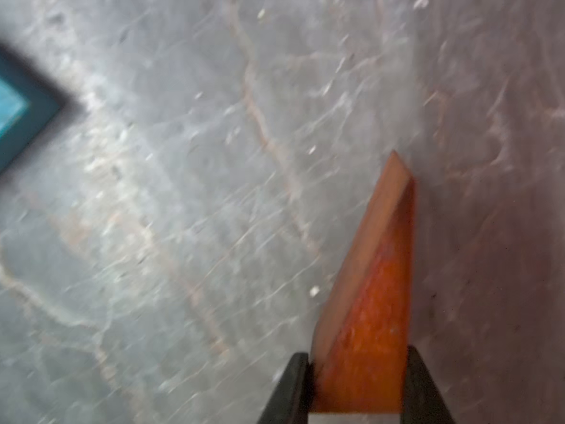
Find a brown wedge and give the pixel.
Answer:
(371, 286)

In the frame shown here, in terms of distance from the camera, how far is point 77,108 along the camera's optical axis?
119 millimetres

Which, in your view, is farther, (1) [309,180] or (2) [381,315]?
(1) [309,180]

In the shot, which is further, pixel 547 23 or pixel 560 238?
pixel 560 238

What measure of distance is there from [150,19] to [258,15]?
0.035 m

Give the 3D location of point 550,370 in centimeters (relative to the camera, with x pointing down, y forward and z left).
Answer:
(7.6, 14.5, -13.6)

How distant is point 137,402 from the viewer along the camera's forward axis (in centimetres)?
14.4

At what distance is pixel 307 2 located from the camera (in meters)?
0.110

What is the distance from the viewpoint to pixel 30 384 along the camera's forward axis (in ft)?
0.463

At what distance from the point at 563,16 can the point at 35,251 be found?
0.216m

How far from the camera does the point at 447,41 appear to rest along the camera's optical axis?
11.1cm

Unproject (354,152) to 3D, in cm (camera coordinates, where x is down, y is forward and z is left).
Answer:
(-2.2, 12.2, -2.8)

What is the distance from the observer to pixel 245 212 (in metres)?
0.127

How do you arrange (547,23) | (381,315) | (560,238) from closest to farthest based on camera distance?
1. (381,315)
2. (547,23)
3. (560,238)

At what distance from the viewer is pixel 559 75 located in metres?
0.113

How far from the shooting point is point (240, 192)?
0.411 ft

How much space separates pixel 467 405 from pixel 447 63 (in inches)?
5.87

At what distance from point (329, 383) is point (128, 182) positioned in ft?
0.300
